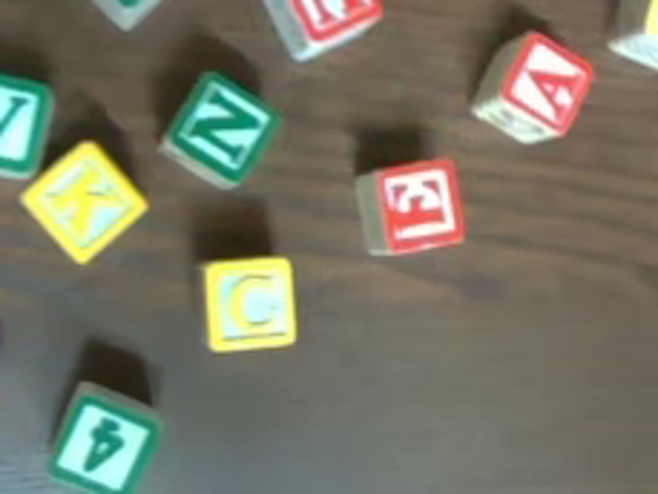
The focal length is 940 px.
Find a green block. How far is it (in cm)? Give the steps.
Pixel: (219, 136)
Edges: (184, 107), (261, 158)
Span in the image = sqrt((261 - 184)^2 + (158 - 107)^2) = 92 px
Actual span ≈ 3.1 cm
Depth = focal length * actual span / span in the image = 940 * 3.1 / 92 = 31.7 cm
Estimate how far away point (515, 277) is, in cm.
37.3
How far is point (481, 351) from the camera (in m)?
0.369
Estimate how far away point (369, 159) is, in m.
0.361
